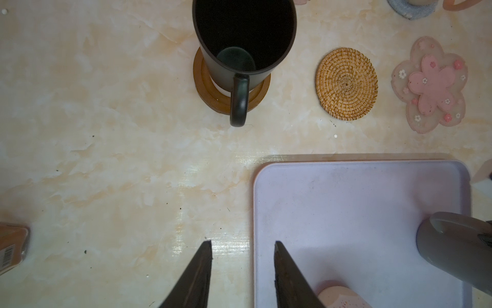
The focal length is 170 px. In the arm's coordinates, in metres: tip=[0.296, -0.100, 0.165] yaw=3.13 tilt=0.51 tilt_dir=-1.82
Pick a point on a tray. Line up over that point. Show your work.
Tray: pixel (344, 212)
Spot straight below the gripper: (226, 191)
Error right in the picture ≈ 0.185 m
Error up in the picture ≈ -0.036 m
Picture right, in the arm's axes = (cos(yaw), sin(yaw)) = (cos(3.13), sin(3.13)) = (-1.000, 0.012)
Picture up, in the arm's axes = (-sin(yaw), cos(yaw)) = (-0.012, -1.000)
Move = error right · picture right + error up · picture up = 0.185 · (-1.000, 0.012) + (-0.036) · (-0.012, -1.000) = (-0.185, 0.038) m
Target = tip + move = (0.296, -0.100) + (-0.185, 0.038) = (0.111, -0.062) m
Distance to move = √((-0.185)² + 0.038²) = 0.189 m
Lined up before moving (within 0.02 m)? 0.189 ≥ 0.02, so no
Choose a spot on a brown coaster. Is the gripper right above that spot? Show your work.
Brown coaster: pixel (346, 74)
Spot straight below the gripper: (226, 191)
Error right in the picture ≈ 0.188 m
Error up in the picture ≈ 0.168 m
Picture right, in the arm's axes = (cos(yaw), sin(yaw)) = (cos(3.13), sin(3.13)) = (-1.000, 0.012)
Picture up, in the arm's axes = (-sin(yaw), cos(yaw)) = (-0.012, -1.000)
Move = error right · picture right + error up · picture up = 0.188 · (-1.000, 0.012) + 0.168 · (-0.012, -1.000) = (-0.190, -0.166) m
Target = tip + move = (0.296, -0.100) + (-0.190, -0.166) = (0.106, -0.266) m
Distance to move = √((-0.190)² + (-0.166)²) = 0.252 m
Lined up (within 0.02 m)? 0.252 ≥ 0.02, so no
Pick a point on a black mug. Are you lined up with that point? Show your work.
Black mug: pixel (241, 44)
Spot straight below the gripper: (226, 191)
Error right in the picture ≈ 0.019 m
Error up in the picture ≈ 0.187 m
Picture right, in the arm's axes = (cos(yaw), sin(yaw)) = (cos(3.13), sin(3.13)) = (-1.000, 0.012)
Picture up, in the arm's axes = (-sin(yaw), cos(yaw)) = (-0.012, -1.000)
Move = error right · picture right + error up · picture up = 0.019 · (-1.000, 0.012) + 0.187 · (-0.012, -1.000) = (-0.021, -0.187) m
Target = tip + move = (0.296, -0.100) + (-0.021, -0.187) = (0.275, -0.287) m
Distance to move = √((-0.021)² + (-0.187)²) = 0.188 m
Lined up (within 0.02 m)? 0.188 ≥ 0.02, so no
